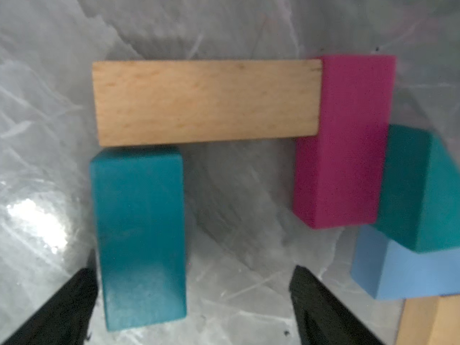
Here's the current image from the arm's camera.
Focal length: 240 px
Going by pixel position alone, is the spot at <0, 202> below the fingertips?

no

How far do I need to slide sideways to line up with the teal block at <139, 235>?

left by 0.019 m

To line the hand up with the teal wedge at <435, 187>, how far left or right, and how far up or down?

right by 0.075 m / up by 0.042 m

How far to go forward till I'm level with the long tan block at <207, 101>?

roughly 0.009 m

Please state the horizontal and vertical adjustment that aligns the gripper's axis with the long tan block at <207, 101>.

right by 0.002 m / up by 0.065 m

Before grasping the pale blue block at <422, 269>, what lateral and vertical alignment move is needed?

right by 0.090 m / up by 0.002 m

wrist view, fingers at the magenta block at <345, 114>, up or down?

up

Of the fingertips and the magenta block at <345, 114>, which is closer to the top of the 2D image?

the magenta block at <345, 114>

